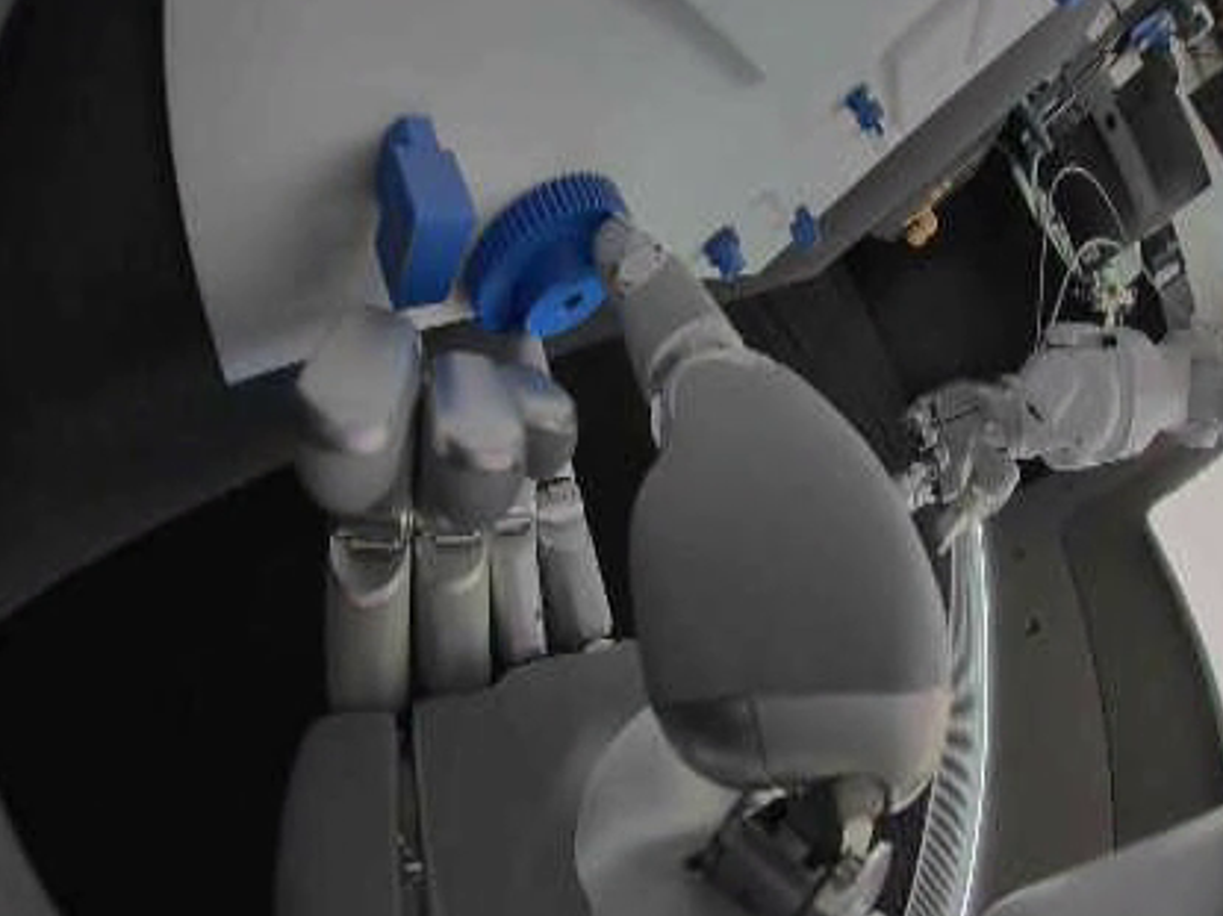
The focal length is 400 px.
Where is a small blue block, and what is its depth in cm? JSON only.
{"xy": [422, 201], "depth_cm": 6.0}
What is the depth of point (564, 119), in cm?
9.1
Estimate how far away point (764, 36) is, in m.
0.095
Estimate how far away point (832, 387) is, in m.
1.469
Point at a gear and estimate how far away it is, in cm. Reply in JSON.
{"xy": [540, 248], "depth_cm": 11.3}
